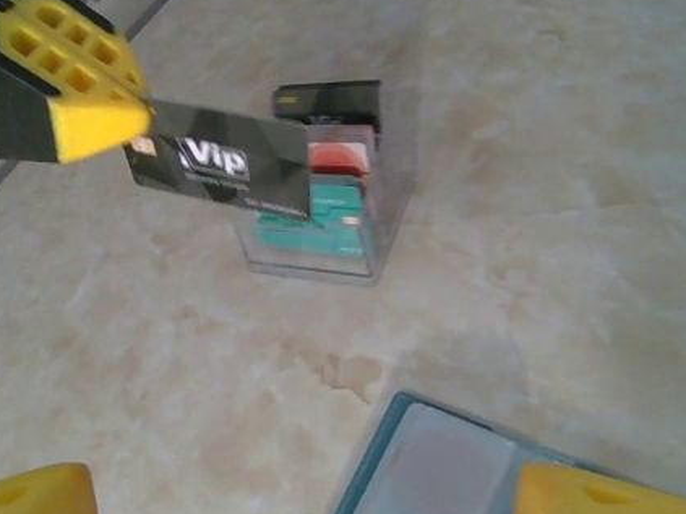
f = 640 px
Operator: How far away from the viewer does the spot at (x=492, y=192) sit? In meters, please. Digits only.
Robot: 0.436
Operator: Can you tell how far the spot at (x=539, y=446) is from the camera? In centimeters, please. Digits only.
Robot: 33.3
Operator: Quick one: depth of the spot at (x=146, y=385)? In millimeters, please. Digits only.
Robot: 448
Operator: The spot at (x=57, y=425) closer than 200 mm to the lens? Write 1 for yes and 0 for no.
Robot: 0
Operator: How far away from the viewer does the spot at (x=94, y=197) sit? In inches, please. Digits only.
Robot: 23.8
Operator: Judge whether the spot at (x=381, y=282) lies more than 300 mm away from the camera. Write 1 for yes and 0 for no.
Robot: 1
